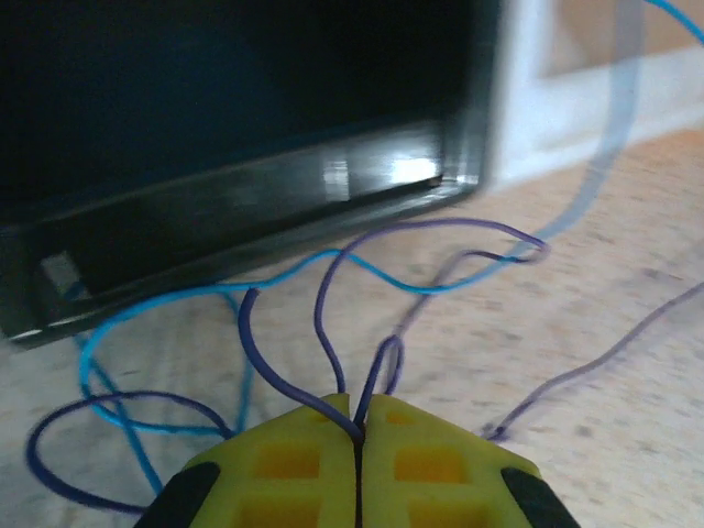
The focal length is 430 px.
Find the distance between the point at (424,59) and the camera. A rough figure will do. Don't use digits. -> Eleven centimetres.
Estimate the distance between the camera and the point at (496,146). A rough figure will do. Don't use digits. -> Eleven centimetres.
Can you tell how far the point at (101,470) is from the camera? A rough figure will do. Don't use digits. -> Ten centimetres.
